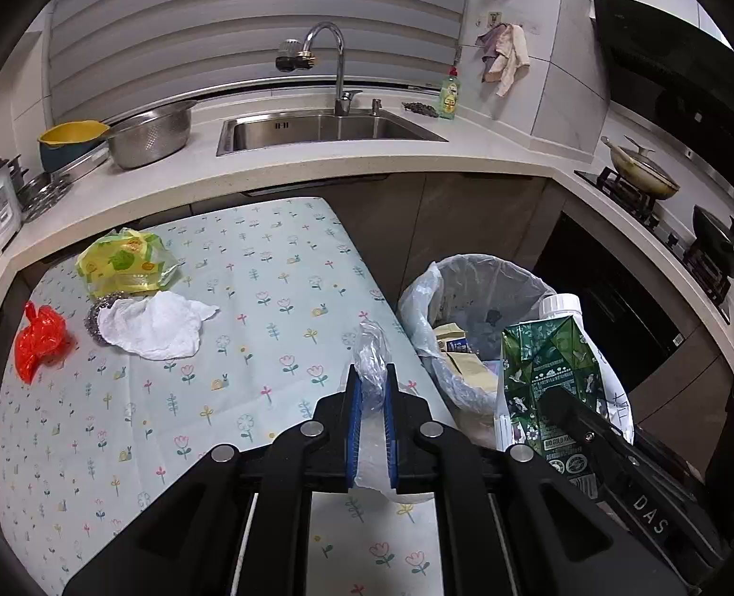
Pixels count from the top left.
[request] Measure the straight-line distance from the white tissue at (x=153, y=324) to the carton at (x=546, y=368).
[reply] 37.3 centimeters
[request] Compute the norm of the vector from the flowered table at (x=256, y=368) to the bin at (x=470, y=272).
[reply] 33.0 centimeters
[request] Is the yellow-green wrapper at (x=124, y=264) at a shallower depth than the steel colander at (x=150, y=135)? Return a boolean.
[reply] true
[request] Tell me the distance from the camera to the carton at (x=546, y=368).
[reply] 13.3 centimeters
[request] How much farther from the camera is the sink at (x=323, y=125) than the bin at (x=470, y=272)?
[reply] 43.4 centimeters
